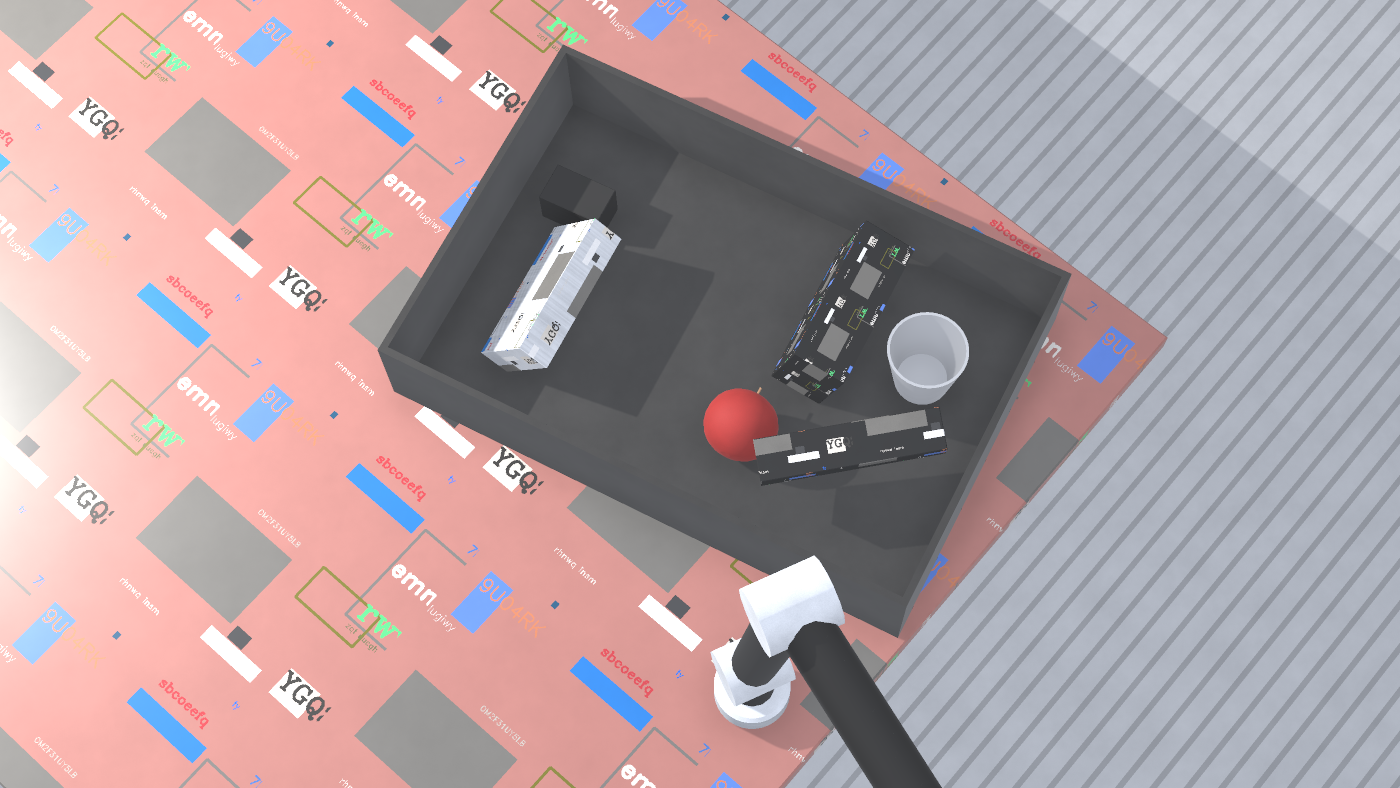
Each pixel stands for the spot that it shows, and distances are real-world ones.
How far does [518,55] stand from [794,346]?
50.5 centimetres

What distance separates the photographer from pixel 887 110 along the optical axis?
3.201 m

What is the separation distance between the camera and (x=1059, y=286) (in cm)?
228.2

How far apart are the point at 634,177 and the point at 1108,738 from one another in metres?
1.005

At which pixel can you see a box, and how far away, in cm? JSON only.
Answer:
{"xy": [551, 296], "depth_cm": 230.8}

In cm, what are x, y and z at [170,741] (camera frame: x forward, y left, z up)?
(224.7, 53.9, -35.4)

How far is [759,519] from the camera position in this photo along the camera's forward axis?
2.319 m

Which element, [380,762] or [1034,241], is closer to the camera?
[380,762]

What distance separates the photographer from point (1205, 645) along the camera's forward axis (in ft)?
9.562

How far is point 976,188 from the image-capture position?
10.351ft

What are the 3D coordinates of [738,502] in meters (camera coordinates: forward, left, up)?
(2.326, -0.041, -0.114)

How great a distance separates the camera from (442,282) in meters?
2.341

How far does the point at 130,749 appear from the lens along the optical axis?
2244 millimetres

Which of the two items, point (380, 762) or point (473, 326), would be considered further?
point (473, 326)

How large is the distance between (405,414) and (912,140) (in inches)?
43.14

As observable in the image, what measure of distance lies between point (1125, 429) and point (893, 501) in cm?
79.7

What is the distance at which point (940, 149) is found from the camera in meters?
3.178

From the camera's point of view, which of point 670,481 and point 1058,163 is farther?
point 1058,163
